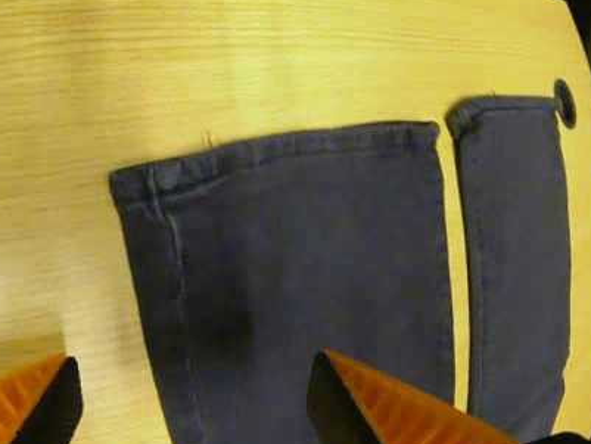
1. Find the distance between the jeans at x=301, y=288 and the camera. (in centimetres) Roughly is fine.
Roughly 20 cm.
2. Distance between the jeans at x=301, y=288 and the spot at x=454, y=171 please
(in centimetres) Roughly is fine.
I get 13 cm.
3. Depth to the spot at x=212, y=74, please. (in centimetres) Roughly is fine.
Maybe 18 cm.
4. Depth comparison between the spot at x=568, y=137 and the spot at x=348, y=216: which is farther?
Probably the spot at x=568, y=137.
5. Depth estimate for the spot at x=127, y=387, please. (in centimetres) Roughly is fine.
16 cm from the camera.
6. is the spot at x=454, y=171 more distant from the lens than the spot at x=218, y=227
Yes
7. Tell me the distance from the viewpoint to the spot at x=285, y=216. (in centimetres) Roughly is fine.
Maybe 20 cm.
